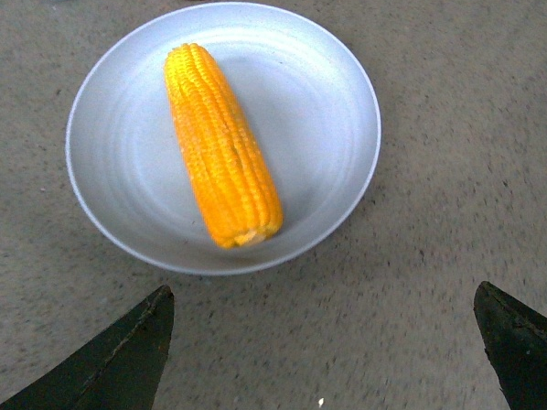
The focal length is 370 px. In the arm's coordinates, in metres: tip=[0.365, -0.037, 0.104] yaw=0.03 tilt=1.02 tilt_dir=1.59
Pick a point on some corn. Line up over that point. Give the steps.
Corn: pixel (234, 191)
Spot straight below the gripper: (298, 358)
Gap right in the image: about -0.042 m
Gap up in the image: about 0.089 m
Image right, in the arm's axes = (cos(yaw), sin(yaw)) = (cos(0.03), sin(0.03)) = (1.000, 0.030)
Image up, in the arm's axes = (-sin(yaw), cos(yaw)) = (-0.030, 1.000)
Move = gap right * image right + gap up * image up = -0.042 * (1.000, 0.030) + 0.089 * (-0.030, 1.000) = (-0.045, 0.088) m
New position = tip + move = (0.365, -0.037) + (-0.045, 0.088) = (0.320, 0.051) m
Length of the move = sqrt((-0.045)^2 + 0.088^2) = 0.099 m
Lined up before moving (within 0.02 m)? 0.099 >= 0.02, so no
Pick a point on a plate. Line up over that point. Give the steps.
Plate: pixel (304, 91)
Spot straight below the gripper: (298, 358)
Gap right in the image: about 0.002 m
Gap up in the image: about 0.200 m
Image right, in the arm's axes = (cos(yaw), sin(yaw)) = (cos(0.03), sin(0.03)) = (1.000, 0.030)
Image up, in the arm's axes = (-sin(yaw), cos(yaw)) = (-0.030, 1.000)
Move = gap right * image right + gap up * image up = 0.002 * (1.000, 0.030) + 0.200 * (-0.030, 1.000) = (-0.004, 0.200) m
New position = tip + move = (0.365, -0.037) + (-0.004, 0.200) = (0.361, 0.163) m
Length of the move = sqrt((-0.004)^2 + 0.200^2) = 0.200 m
Lined up before moving (within 0.02 m)? 0.200 >= 0.02, so no
